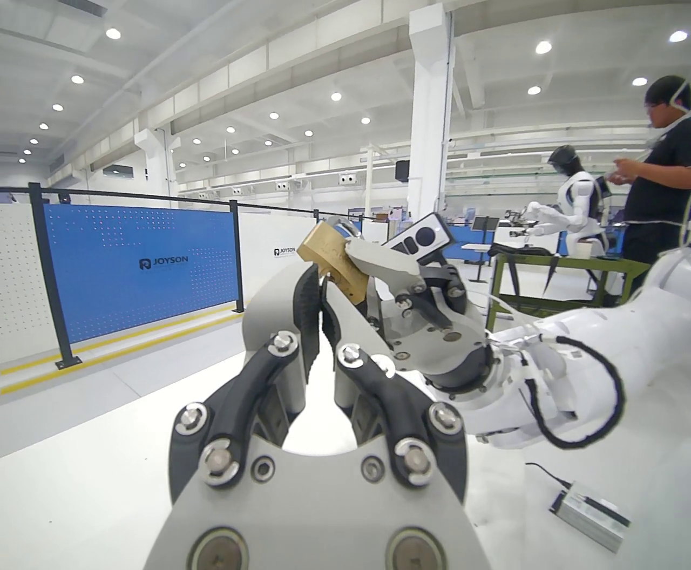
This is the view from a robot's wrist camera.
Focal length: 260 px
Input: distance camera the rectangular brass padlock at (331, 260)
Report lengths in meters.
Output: The camera is 0.140 meters from the rectangular brass padlock at (331, 260).
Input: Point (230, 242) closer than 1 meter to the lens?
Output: nope
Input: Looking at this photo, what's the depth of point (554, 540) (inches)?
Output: About 28.2 inches from the camera.
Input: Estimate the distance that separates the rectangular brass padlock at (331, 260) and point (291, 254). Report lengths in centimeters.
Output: It comes to 335.5 centimeters.
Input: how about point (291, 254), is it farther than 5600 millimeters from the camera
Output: nope
